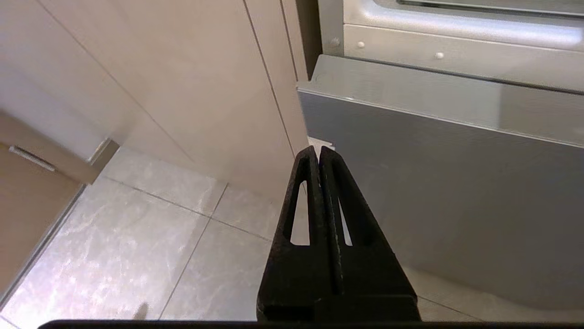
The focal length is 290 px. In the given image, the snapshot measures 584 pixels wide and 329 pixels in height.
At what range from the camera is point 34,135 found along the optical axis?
1069 mm

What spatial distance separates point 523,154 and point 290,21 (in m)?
0.294

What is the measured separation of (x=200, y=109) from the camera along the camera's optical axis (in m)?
0.685

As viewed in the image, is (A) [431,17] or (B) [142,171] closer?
(A) [431,17]

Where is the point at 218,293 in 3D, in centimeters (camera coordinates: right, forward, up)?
(-26.2, 102.8, -44.6)

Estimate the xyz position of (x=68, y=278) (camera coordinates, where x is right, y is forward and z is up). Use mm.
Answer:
(-874, 1138, -438)

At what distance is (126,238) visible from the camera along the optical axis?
3.841ft

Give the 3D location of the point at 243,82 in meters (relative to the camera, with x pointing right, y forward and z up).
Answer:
(-0.087, 0.517, 0.145)

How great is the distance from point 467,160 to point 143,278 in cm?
114.8

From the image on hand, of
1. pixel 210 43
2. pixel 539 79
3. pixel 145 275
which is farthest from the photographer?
pixel 145 275

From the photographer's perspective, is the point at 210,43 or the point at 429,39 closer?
the point at 429,39

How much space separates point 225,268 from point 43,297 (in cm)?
72.5

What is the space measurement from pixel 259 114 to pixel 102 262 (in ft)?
3.259

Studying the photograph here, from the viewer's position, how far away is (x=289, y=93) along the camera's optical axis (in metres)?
0.497

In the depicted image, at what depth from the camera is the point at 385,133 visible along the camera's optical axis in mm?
339

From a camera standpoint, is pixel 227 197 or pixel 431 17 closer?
pixel 431 17

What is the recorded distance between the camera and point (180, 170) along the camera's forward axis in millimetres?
1276

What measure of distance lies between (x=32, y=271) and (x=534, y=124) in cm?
162.4

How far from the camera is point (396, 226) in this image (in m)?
0.594

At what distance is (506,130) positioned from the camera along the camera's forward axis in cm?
27.3

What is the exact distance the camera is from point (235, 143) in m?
0.786

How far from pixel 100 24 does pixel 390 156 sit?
555 millimetres

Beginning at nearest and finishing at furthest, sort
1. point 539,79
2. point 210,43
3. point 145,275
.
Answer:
point 539,79, point 210,43, point 145,275
